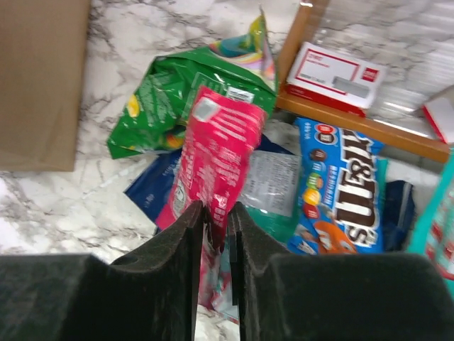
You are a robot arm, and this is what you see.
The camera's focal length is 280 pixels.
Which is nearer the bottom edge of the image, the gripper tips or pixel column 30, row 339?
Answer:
pixel column 30, row 339
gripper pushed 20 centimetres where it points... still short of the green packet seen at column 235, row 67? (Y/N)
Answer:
N
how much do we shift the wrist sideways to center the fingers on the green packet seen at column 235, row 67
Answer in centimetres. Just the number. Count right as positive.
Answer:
+1.4
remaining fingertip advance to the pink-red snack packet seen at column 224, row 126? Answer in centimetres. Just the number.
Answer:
1.7
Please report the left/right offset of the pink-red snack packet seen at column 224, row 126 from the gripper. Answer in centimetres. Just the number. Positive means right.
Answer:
+0.5
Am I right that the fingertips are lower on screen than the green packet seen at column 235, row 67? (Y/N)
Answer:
Y
